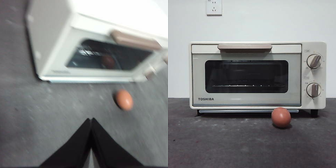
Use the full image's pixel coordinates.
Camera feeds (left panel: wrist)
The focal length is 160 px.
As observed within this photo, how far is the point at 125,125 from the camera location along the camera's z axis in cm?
42.7

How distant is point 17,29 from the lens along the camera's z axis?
44.2 centimetres

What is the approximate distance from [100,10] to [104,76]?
0.212 metres

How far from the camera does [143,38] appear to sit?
319 millimetres

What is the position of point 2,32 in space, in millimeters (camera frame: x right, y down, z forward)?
(-204, -130, 413)

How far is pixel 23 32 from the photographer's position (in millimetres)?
447

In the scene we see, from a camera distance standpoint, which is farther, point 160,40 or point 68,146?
point 160,40

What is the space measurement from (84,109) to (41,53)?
166 millimetres

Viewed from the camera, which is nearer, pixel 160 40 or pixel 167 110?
pixel 160 40

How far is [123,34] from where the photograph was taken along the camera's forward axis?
0.939 ft

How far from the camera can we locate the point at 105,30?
0.908ft

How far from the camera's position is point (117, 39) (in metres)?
0.270

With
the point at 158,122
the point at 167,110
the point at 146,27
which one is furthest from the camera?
the point at 167,110

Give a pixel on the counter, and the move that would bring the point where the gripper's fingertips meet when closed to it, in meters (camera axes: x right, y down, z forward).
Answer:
[19, 122], offset (-0.128, 0.043, 0.183)

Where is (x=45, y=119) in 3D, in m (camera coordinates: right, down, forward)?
(-0.079, 0.074, 0.333)

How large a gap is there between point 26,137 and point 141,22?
0.319 meters

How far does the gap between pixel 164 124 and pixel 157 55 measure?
0.768ft

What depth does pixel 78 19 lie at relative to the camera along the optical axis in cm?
24.0
